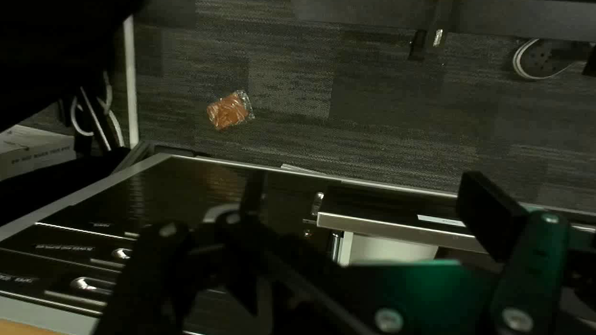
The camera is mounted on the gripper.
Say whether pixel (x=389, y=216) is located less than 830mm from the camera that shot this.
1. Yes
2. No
1
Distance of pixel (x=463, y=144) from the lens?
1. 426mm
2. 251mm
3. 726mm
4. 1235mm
4
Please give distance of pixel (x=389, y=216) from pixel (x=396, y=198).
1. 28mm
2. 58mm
2
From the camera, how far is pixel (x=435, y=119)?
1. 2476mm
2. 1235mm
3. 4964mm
2
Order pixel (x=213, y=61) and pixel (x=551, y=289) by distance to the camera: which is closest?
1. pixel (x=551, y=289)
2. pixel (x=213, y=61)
1
